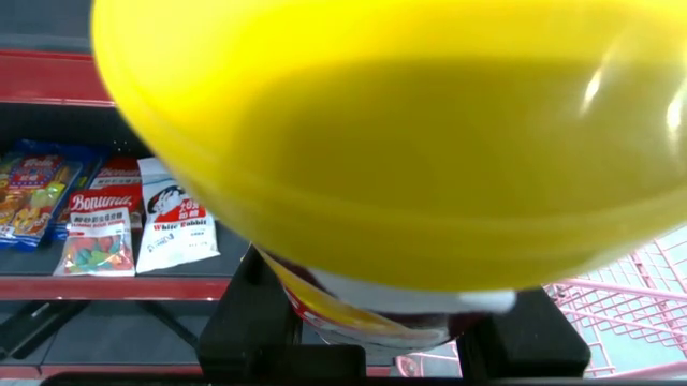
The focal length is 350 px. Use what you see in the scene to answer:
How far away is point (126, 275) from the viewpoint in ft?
1.961

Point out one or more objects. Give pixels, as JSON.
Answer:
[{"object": "yellow-lidded can", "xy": [397, 138]}]

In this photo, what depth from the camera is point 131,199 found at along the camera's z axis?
63.6cm

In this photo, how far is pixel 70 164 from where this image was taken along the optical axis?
0.694 m

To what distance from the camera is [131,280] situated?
598mm

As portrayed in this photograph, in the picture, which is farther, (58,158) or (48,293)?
(58,158)

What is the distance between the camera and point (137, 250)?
0.616 metres

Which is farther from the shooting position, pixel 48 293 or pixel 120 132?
pixel 120 132

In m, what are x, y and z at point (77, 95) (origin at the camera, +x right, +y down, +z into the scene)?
(-0.220, -0.082, 0.292)

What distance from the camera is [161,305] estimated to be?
948 mm

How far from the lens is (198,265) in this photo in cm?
61.1

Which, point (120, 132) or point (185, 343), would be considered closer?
point (120, 132)

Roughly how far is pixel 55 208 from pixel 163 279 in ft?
0.818

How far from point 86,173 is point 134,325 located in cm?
45.0

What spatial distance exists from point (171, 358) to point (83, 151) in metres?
0.540

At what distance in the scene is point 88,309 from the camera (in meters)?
0.941

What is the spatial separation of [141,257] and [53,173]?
0.268 metres

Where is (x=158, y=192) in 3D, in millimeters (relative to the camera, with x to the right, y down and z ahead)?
(-338, -4, 646)
